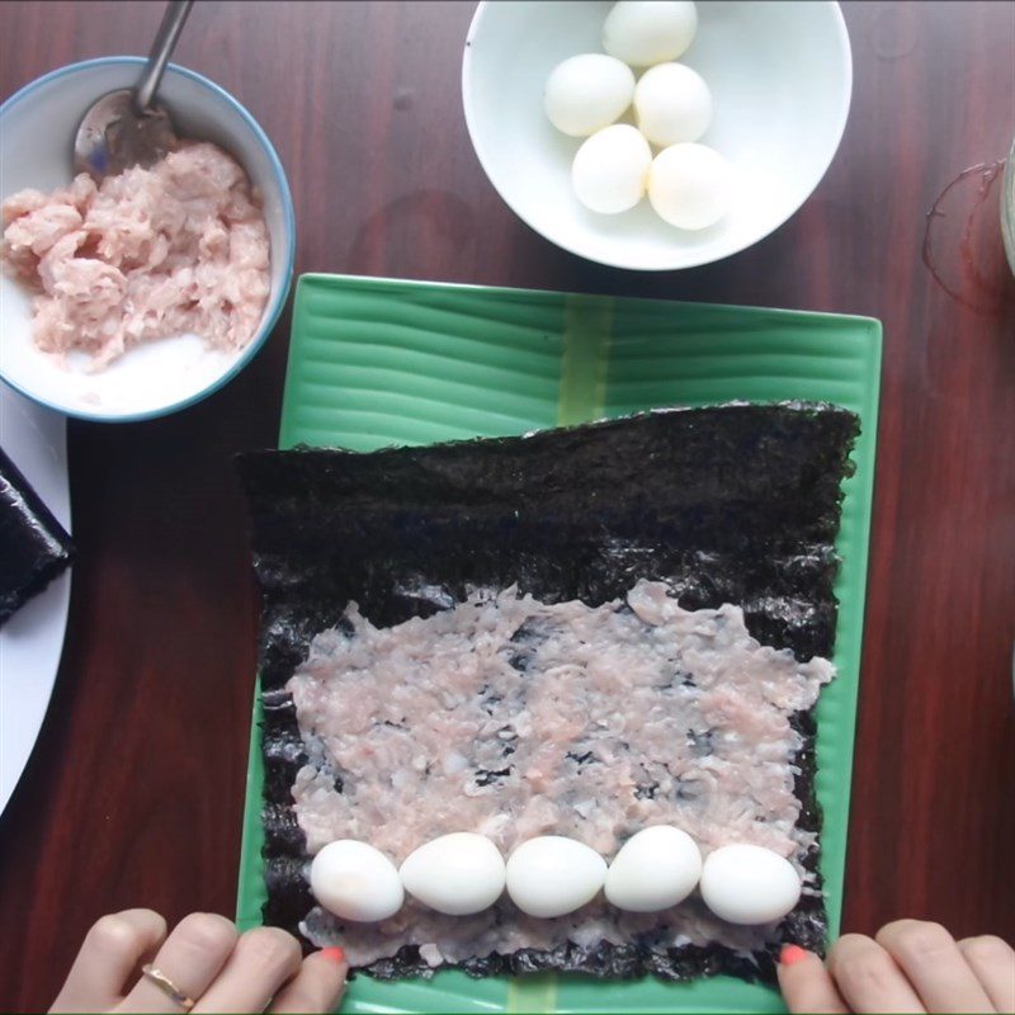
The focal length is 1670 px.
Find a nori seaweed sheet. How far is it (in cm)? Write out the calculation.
Pixel: (557, 550)
Edge pixels: (263, 641), (836, 524)
Span in pixels = sqrt((836 - 263)^2 + (641 - 524)^2) = 585 px
Real span: about 19.7 cm
Distance from the camera = focal length * real span / span in pixels = 1670 * 19.7 / 585 = 56.2 cm
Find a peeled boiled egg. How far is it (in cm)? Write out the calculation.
Pixel: (454, 873)
Edge pixels: (401, 876), (504, 872)
Span in pixels = sqrt((504 - 401)^2 + (876 - 872)^2) = 103 px
Real span: about 3.3 cm
Distance from the camera = focal length * real span / span in pixels = 1670 * 3.3 / 103 = 53.5 cm
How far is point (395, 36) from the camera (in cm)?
59.2
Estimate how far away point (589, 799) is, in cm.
55.8
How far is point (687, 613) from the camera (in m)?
0.56
